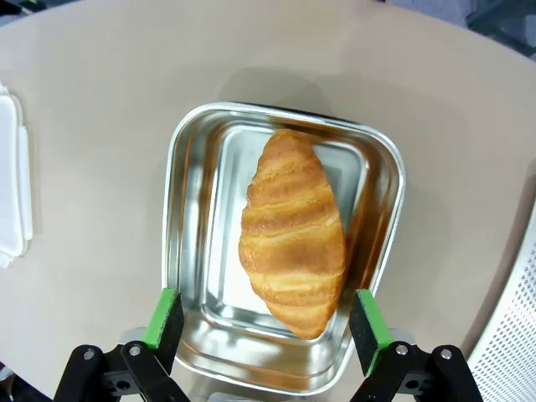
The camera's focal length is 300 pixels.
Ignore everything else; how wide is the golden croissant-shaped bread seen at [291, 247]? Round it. Approximately 6 cm.
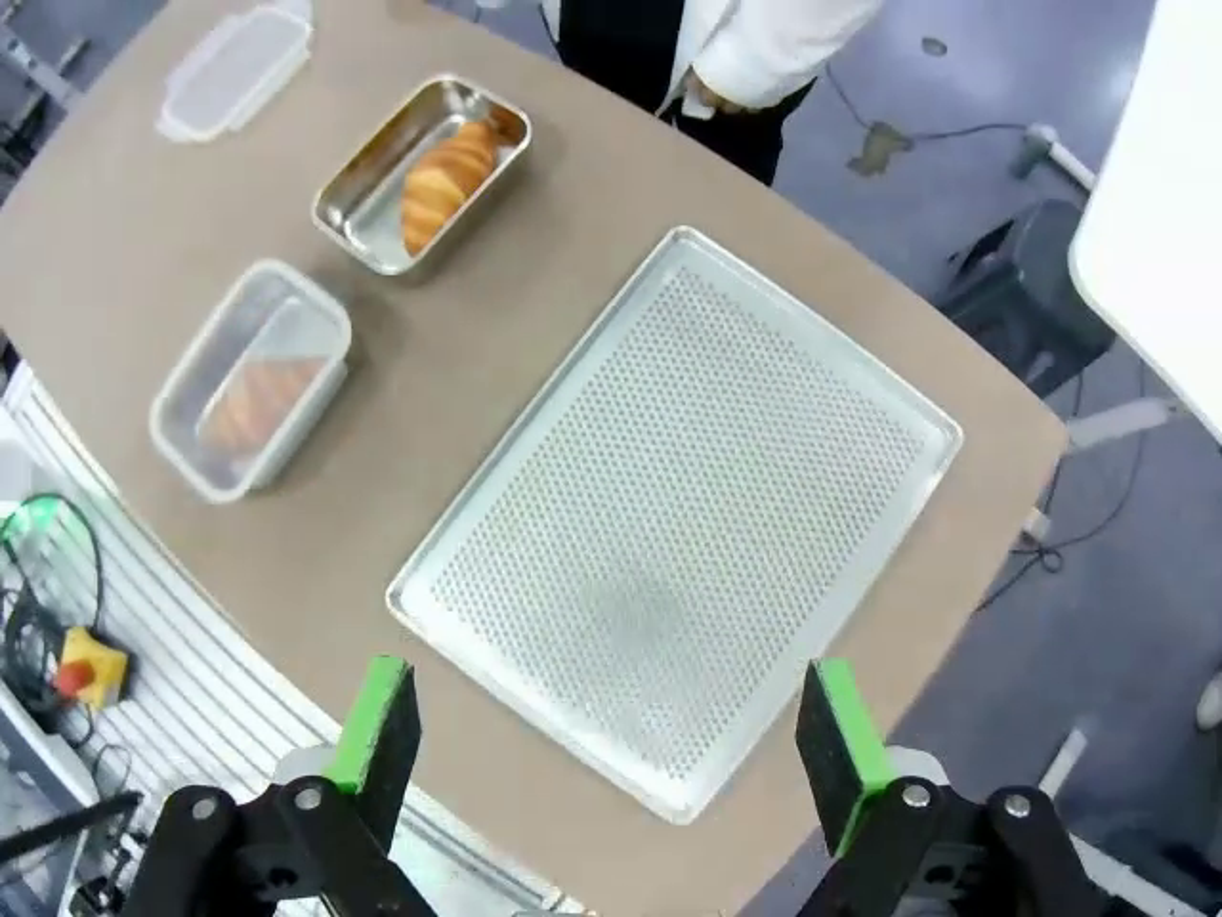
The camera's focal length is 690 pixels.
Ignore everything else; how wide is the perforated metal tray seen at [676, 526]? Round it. Approximately 41 cm.
